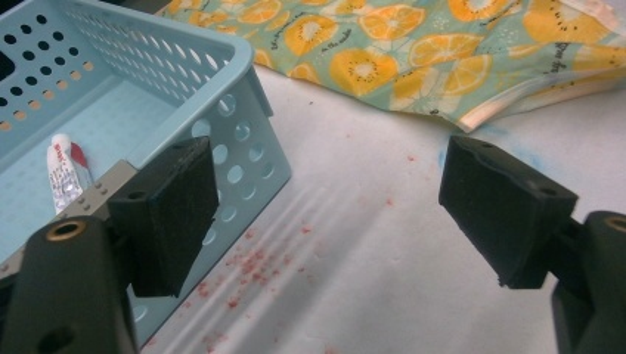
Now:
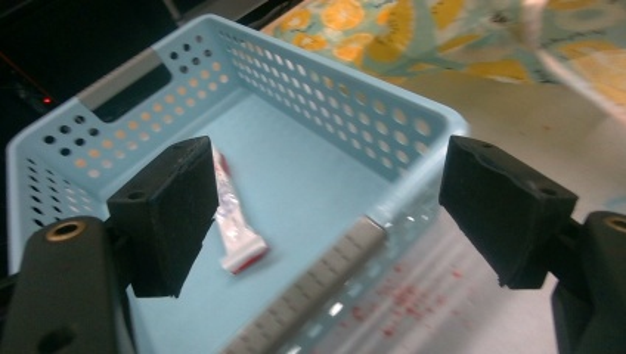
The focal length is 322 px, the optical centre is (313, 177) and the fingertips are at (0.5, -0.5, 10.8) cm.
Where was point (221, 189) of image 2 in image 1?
[66, 178]
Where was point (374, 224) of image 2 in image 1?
[129, 167]
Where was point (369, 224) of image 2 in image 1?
[123, 167]
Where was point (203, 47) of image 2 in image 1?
[49, 29]
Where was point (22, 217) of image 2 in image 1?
out of view
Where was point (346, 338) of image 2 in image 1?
[189, 318]
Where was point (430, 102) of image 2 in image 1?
[223, 35]
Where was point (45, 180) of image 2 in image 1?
out of view
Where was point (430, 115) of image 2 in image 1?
[221, 49]
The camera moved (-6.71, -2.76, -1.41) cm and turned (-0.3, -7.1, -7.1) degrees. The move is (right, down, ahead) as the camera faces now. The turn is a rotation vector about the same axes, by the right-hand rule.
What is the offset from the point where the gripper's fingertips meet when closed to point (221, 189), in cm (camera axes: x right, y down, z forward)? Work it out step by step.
Match in image 1: (66, 178)
Lens distortion: small
Corrected for the turn = (66, 178) rotated by (0.3, 7.1, 7.1) degrees = (126, 151)
Parallax in x = 126 - 221 = -95 px
Pixels from centre = 126 - 313 = -187 px
Depth = (focal length × move right - pixels from centre × move ahead) / parallax = (322 × (-6.71) - (-187) × (-1.41)) / (-95) = (-2160.62 - 263.67) / (-95) = -2424.29 / (-95) = 25.5 cm
Right of the camera = (x - centre x) × depth / focal length = (221 - 313) × 25.5 / 322 = -7.3 cm
Down from the camera = (y - centre y) × depth / focal length = (189 - 177) × 25.5 / 322 = 1.0 cm
Offset = (right, down, depth) - fingertips = (-7.3, 1.0, 25.5) - (0.5, -0.5, 10.8) = (-7.8, 1.5, 14.7) cm
Between the fingers? no
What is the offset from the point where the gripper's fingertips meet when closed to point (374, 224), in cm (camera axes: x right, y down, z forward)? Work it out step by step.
Match in image 1: (129, 167)
Lens distortion: small
Corrected for the turn = (129, 167) rotated by (0.3, 7.1, 7.1) degrees = (181, 147)
Parallax in x = 181 - 374 = -193 px
Pixels from centre = 181 - 313 = -132 px
Depth = (focal length × move right - pixels from centre × move ahead) / parallax = (322 × (-6.71) - (-132) × (-1.41)) / (-193) = (-2160.62 - 186.12) / (-193) = -2346.74 / (-193) = 12.2 cm
Right of the camera = (x - centre x) × depth / focal length = (374 - 313) × 12.2 / 322 = 2.3 cm
Down from the camera = (y - centre y) × depth / focal length = (224 - 177) × 12.2 / 322 = 1.8 cm
Offset = (right, down, depth) - fingertips = (2.3, 1.8, 12.2) - (0.5, -0.5, 10.8) = (1.8, 2.3, 1.4) cm
Between the fingers? no
